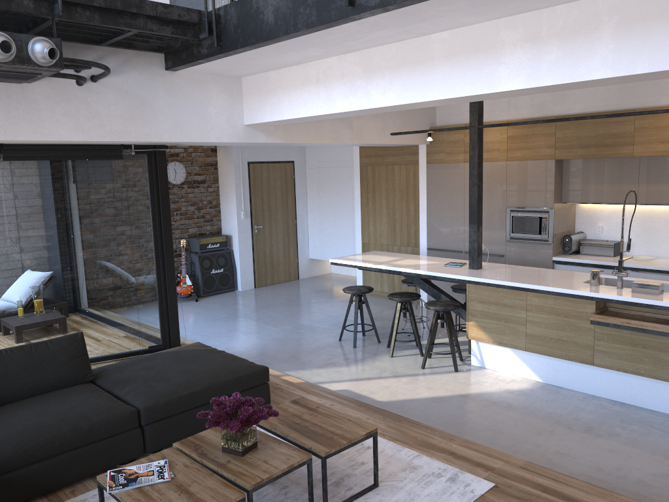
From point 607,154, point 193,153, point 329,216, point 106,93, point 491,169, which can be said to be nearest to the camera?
point 106,93

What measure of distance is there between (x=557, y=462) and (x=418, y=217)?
4.67m

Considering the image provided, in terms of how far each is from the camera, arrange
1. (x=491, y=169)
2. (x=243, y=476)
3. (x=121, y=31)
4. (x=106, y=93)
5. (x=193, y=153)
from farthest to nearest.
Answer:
(x=193, y=153)
(x=491, y=169)
(x=106, y=93)
(x=121, y=31)
(x=243, y=476)

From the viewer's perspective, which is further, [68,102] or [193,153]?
[193,153]

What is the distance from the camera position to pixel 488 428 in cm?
436

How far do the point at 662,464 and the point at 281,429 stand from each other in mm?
2522

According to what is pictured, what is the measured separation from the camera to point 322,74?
15.8 feet

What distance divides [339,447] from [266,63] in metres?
3.30

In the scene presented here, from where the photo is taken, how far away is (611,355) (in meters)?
4.68

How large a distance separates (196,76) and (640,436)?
4670 mm

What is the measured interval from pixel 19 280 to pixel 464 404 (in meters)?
4.09

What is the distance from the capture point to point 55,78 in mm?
4441

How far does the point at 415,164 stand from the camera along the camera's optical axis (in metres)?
8.74

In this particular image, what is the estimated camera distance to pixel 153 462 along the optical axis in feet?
9.37

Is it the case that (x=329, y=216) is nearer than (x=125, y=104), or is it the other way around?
(x=125, y=104)

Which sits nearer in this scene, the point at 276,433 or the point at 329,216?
the point at 276,433

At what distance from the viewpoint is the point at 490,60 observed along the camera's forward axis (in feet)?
12.2

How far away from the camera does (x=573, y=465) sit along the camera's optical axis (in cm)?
379

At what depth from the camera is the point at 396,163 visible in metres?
8.23

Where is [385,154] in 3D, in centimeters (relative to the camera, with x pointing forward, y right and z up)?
(836, 73, 152)

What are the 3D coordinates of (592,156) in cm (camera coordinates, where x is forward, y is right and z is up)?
(629, 280, 112)

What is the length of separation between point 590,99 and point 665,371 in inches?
129

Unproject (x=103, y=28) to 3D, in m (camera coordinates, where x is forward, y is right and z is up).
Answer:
(4.18, -1.67, 1.67)
